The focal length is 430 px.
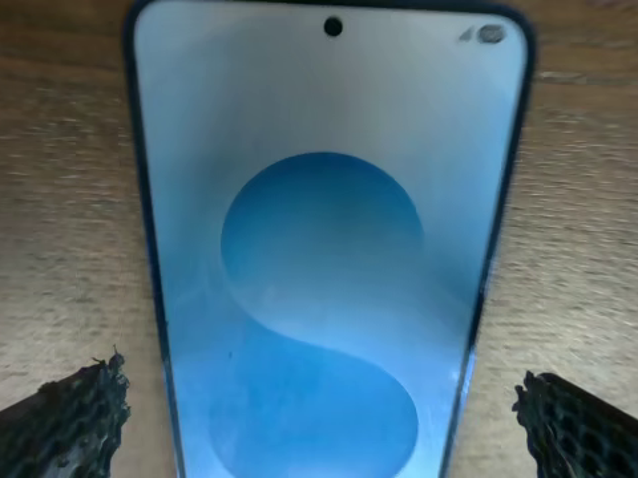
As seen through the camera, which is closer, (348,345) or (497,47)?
(497,47)

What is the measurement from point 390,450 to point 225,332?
6.0 cm

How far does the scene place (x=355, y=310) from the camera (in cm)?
10.6

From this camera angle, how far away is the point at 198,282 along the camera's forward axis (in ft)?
0.34

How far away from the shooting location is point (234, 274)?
0.10 m

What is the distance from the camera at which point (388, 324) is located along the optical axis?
108 millimetres

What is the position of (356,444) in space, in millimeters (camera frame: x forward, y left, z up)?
(122, -11, -58)

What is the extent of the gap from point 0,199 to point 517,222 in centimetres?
12.1

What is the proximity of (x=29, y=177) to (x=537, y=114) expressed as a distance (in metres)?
0.11

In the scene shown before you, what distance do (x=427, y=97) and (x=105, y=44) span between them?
66 mm

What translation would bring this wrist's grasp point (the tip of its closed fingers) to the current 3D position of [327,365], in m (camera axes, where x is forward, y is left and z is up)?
(0.016, 0.000, 0.001)

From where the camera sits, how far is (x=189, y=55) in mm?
86

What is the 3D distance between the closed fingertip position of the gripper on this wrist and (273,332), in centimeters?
2.1

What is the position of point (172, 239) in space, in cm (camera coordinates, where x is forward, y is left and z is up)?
(10.2, 3.4, 0.0)

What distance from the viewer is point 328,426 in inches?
4.68

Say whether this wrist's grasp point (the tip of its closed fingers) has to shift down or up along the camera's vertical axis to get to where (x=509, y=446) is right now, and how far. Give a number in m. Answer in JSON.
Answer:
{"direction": "down", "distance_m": 0.031}

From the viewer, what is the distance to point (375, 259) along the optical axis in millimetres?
101

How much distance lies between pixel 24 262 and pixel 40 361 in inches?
1.17

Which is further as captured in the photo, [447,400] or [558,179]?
[447,400]

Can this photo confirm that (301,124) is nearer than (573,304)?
Yes

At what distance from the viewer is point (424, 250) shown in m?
0.10

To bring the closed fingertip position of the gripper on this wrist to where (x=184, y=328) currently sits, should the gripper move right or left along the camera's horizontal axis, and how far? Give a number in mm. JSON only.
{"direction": "left", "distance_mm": 36}

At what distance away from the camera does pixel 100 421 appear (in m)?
0.10

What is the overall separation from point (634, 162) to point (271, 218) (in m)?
0.09

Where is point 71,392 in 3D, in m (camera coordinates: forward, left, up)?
(0.085, 0.048, -0.030)
